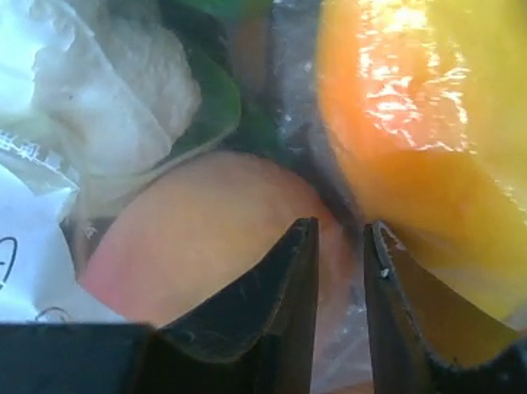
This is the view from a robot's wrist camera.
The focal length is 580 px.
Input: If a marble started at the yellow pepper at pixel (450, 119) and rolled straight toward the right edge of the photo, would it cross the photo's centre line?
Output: No
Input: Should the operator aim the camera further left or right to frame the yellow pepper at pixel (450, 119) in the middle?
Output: Right
